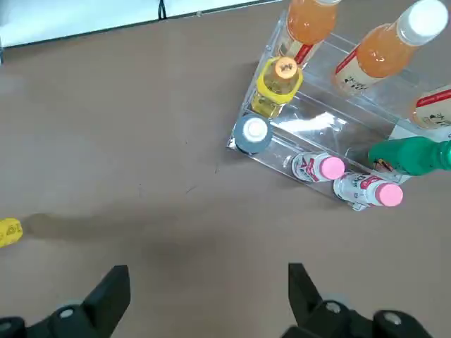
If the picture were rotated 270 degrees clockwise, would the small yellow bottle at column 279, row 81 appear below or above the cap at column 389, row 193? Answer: below
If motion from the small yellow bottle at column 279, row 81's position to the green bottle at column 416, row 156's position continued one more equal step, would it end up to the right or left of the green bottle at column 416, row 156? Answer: right
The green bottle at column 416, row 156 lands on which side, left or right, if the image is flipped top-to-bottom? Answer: right
